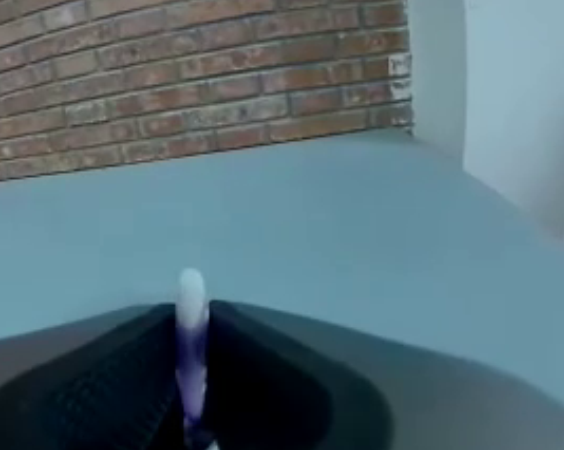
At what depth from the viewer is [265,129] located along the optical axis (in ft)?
2.280

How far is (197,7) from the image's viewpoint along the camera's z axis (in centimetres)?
52.9

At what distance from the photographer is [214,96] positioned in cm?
63.6

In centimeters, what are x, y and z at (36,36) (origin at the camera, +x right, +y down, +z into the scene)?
(-53.6, -40.0, 48.3)

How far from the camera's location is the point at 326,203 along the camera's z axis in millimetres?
497

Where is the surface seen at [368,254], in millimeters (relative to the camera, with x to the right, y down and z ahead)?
(103, 37, 399)

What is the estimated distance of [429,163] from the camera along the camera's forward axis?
0.577 metres

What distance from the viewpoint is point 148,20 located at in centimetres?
52.2

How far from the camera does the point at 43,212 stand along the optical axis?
1.694 feet

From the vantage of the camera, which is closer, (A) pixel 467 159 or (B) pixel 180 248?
(B) pixel 180 248

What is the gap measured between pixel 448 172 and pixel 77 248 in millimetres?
620

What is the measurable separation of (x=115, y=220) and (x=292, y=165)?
0.342 metres

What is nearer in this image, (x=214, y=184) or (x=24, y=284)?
(x=24, y=284)

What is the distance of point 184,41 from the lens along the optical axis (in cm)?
56.2

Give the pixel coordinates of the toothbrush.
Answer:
(189, 360)

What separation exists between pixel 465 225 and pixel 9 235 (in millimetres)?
723

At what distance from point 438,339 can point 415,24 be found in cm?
61.9
